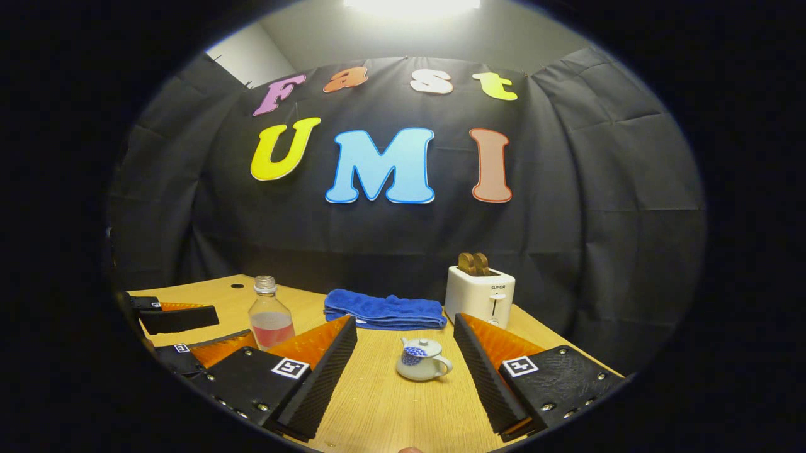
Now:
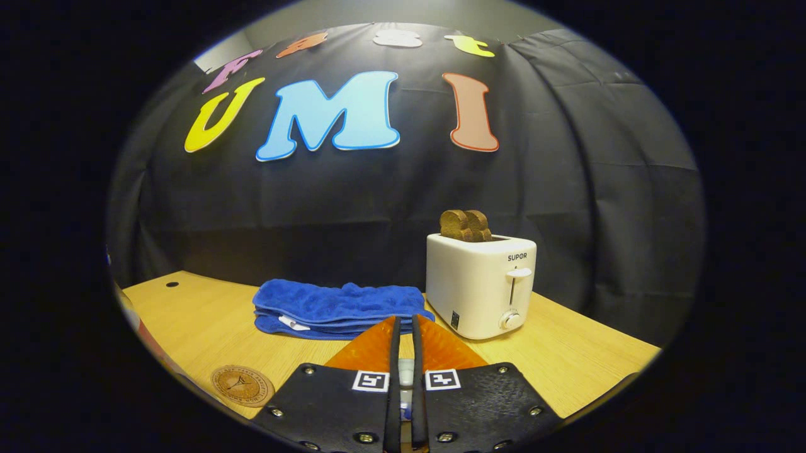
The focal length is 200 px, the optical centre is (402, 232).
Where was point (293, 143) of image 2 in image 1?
[356, 192]
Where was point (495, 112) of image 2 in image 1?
[512, 162]
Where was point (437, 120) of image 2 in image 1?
[463, 175]
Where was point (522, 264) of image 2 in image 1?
[501, 291]
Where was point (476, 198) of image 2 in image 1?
[489, 240]
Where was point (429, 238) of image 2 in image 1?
[450, 269]
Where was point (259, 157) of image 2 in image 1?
[328, 199]
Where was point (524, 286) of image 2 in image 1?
[503, 305]
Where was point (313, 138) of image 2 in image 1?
[371, 189]
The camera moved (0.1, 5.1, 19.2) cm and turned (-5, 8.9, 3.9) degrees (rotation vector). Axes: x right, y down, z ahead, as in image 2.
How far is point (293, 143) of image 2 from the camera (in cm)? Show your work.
Same point in image 1: (356, 192)
Lens distortion: too large to triangulate
Estimated depth: about 37.4 cm
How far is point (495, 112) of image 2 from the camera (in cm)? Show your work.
Same point in image 1: (512, 162)
Lens distortion: too large to triangulate
Estimated depth: about 46.0 cm
